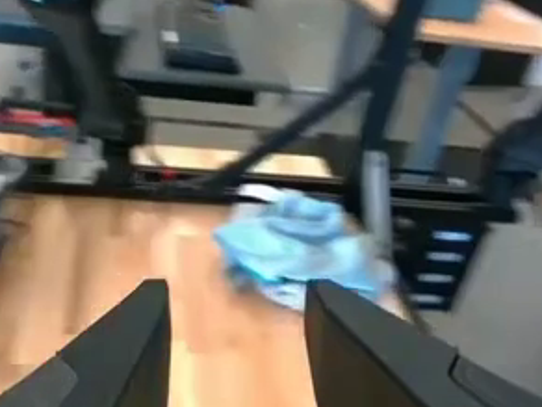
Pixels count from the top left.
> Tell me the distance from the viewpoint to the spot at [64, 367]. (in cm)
6.9 cm
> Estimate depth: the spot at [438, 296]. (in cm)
105.0 cm
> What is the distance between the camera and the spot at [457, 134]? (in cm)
348.8 cm
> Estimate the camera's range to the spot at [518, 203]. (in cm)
99.8 cm
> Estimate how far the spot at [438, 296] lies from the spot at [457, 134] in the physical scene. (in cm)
260.3 cm
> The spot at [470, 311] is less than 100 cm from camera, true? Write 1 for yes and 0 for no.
0
